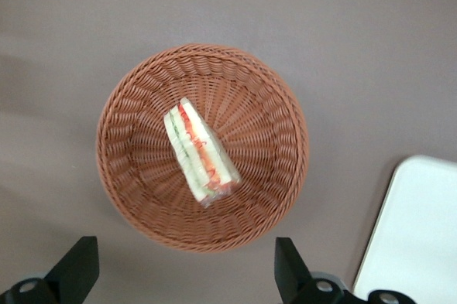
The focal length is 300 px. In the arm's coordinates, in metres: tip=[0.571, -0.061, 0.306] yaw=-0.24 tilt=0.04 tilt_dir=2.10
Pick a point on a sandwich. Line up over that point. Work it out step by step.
Sandwich: pixel (200, 153)
Where the gripper would land: (204, 167)
Error right in the image ≈ -0.006 m
Error up in the image ≈ 0.014 m
Image right, in the arm's axes = (cos(yaw), sin(yaw)) = (cos(-0.24), sin(-0.24)) = (0.971, -0.238)
Image up, in the arm's axes = (-sin(yaw), cos(yaw)) = (0.238, 0.971)
Move = error right × image right + error up × image up = -0.006 × (0.971, -0.238) + 0.014 × (0.238, 0.971) = (-0.002, 0.015) m
Target = tip + move = (0.571, -0.061) + (-0.002, 0.015) = (0.569, -0.046) m
Distance to move = √((-0.002)² + 0.015²) = 0.015 m
Lined up to begin with (within 0.02 m)? 0.015 < 0.02, so yes
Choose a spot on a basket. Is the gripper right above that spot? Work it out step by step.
Basket: pixel (271, 118)
Where the gripper would land: (204, 167)
Error right in the image ≈ 0.095 m
Error up in the image ≈ 0.051 m
Image right, in the arm's axes = (cos(yaw), sin(yaw)) = (cos(-0.24), sin(-0.24)) = (0.971, -0.238)
Image up, in the arm's axes = (-sin(yaw), cos(yaw)) = (0.238, 0.971)
Move = error right × image right + error up × image up = 0.095 × (0.971, -0.238) + 0.051 × (0.238, 0.971) = (0.104, 0.027) m
Target = tip + move = (0.571, -0.061) + (0.104, 0.027) = (0.675, -0.034) m
Distance to move = √(0.104² + 0.027²) = 0.107 m
Lined up (within 0.02 m)? 0.107 ≥ 0.02, so no
